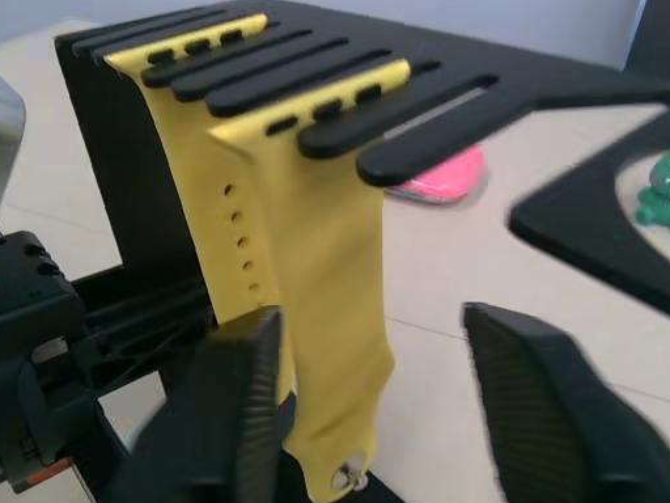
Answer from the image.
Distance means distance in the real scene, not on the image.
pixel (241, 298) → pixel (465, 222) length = 26.1 centimeters
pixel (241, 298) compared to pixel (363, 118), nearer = pixel (363, 118)
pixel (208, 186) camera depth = 9.5 centimeters
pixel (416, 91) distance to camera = 7.6 centimeters
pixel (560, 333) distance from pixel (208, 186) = 6.4 centimeters
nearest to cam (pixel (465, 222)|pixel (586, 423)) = pixel (586, 423)
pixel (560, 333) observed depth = 7.7 centimeters
